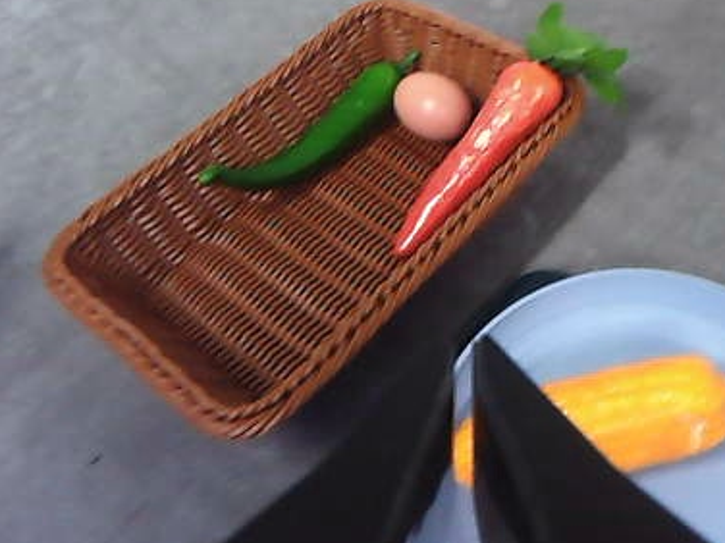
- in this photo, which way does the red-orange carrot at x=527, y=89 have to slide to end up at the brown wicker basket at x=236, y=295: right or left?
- Left
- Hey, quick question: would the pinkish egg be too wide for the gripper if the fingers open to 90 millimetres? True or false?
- False
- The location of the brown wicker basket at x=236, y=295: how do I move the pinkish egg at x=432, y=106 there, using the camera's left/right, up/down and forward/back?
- 116 millimetres to the left; 114 millimetres down; 34 millimetres back
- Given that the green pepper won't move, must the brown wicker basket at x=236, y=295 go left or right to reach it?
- Right
